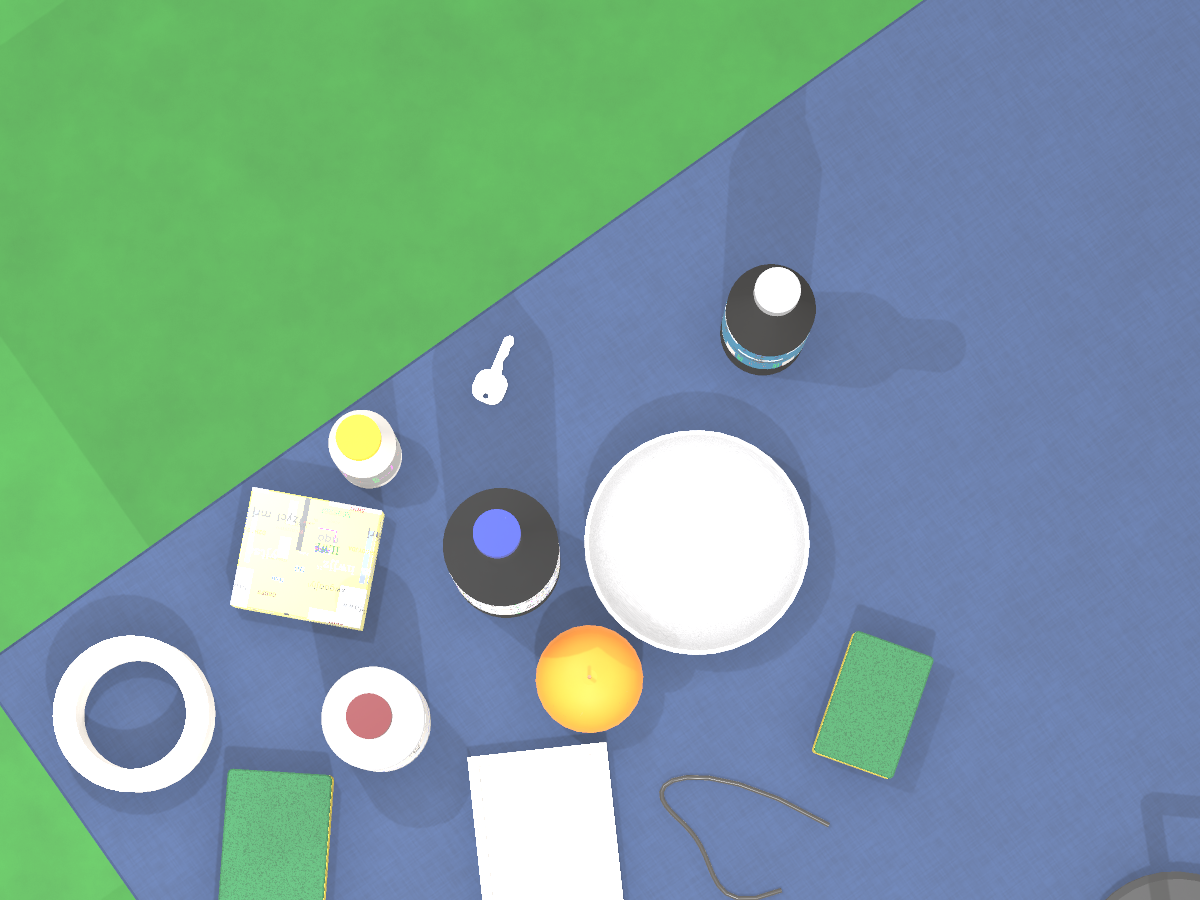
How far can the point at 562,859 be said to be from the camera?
281.4 cm

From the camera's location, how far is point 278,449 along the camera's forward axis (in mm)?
3705

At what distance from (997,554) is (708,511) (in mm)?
205

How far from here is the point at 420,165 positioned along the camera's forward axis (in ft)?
12.238

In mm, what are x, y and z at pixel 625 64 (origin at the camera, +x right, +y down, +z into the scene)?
(24, -356, 3739)

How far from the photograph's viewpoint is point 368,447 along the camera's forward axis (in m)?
2.700

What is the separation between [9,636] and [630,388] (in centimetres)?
103.3

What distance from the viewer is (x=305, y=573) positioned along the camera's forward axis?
279.5 centimetres

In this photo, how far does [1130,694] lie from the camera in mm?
2829

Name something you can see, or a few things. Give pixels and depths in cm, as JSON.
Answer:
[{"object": "box", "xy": [307, 558], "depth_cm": 279.6}, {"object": "bowl", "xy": [696, 542], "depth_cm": 283.4}]

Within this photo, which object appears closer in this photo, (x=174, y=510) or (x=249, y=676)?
(x=249, y=676)

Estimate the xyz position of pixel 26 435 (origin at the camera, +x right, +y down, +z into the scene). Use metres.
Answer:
(-0.525, -0.013, 3.706)

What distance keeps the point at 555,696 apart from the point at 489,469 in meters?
0.178

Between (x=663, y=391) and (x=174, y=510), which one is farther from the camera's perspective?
(x=174, y=510)

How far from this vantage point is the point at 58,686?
9.119 ft

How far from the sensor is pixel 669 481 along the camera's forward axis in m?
2.834

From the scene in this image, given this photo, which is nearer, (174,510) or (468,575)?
(468,575)

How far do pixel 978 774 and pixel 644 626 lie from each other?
256 millimetres
